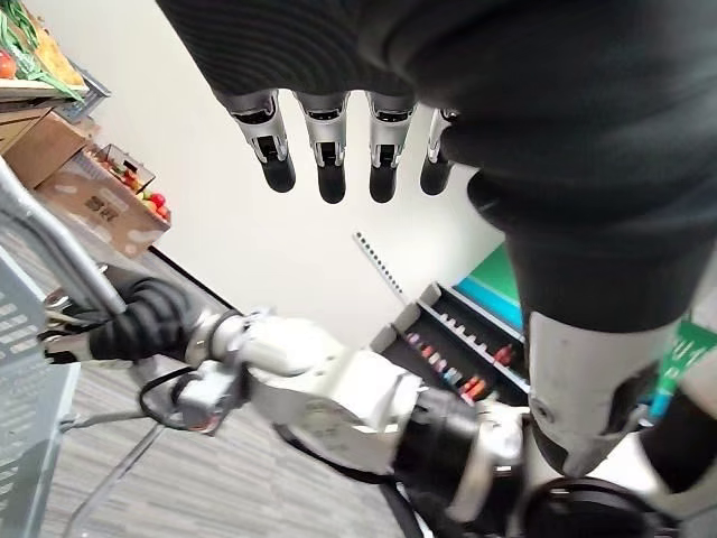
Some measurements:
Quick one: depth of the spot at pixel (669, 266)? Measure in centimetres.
7.6
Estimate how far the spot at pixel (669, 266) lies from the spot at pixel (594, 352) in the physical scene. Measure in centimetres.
3.8
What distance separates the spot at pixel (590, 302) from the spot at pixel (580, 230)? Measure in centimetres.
2.6
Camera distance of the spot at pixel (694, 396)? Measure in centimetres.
20.6
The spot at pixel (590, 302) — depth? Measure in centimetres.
9.2
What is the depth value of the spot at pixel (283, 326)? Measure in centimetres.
29.7
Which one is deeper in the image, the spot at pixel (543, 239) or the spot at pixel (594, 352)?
spot at pixel (594, 352)
